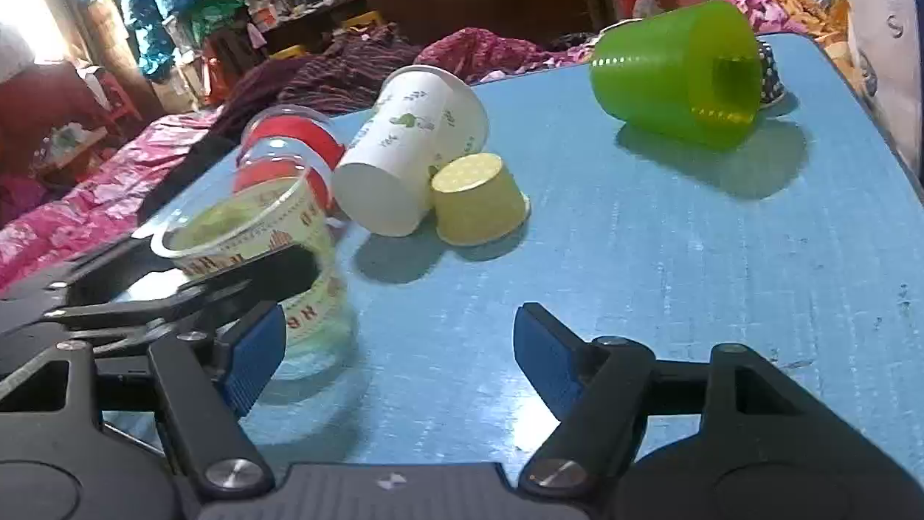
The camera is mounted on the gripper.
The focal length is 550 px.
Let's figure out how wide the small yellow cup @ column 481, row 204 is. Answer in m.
roughly 0.041 m
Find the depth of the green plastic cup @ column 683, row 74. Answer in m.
The green plastic cup @ column 683, row 74 sits about 0.227 m away.
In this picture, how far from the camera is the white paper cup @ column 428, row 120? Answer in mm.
It's about 288 mm away.
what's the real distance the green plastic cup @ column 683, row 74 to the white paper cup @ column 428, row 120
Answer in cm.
roughly 13.2 cm
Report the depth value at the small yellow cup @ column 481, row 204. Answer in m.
Somewhere near 0.254 m.
